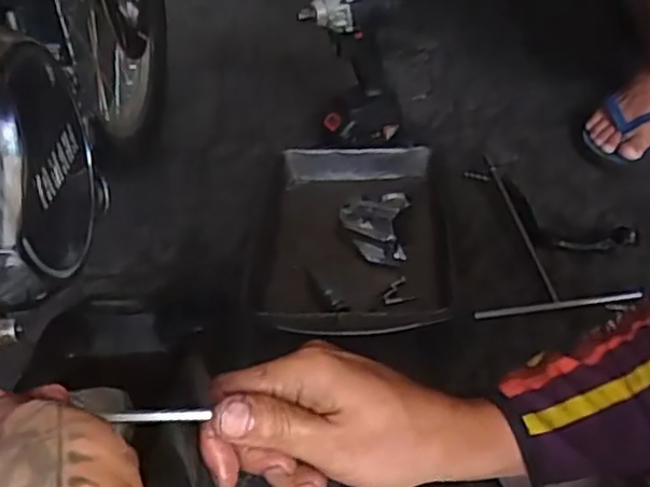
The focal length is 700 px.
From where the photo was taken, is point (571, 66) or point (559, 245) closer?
point (559, 245)

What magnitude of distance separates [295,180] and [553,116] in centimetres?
43.2

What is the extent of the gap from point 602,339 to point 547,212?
0.566m

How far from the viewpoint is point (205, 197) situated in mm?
988

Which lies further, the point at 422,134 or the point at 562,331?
the point at 422,134

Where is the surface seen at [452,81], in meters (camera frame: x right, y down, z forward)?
(0.218, -0.278, 1.190)

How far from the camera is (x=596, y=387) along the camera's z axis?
338mm

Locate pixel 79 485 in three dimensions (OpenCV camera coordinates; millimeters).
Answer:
(-75, 74, 218)

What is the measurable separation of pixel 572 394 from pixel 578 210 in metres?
0.611

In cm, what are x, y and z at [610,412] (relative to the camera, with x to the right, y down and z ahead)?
(14.0, 8.2, 33.5)

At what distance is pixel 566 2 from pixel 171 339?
104.9 centimetres

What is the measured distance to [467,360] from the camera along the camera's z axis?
0.733 m

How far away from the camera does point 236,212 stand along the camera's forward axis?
0.953 meters

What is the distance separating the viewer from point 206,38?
1.403 meters

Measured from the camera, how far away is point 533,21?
1.316 meters

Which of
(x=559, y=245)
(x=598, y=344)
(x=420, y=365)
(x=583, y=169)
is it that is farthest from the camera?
(x=583, y=169)

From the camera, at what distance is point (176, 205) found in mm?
972

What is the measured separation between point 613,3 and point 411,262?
772 millimetres

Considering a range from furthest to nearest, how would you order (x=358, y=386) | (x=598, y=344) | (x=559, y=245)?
1. (x=559, y=245)
2. (x=598, y=344)
3. (x=358, y=386)

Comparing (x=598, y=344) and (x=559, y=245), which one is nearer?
(x=598, y=344)

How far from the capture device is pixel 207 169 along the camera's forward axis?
1058 millimetres

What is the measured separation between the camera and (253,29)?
141.9cm

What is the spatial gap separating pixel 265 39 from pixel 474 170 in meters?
0.586
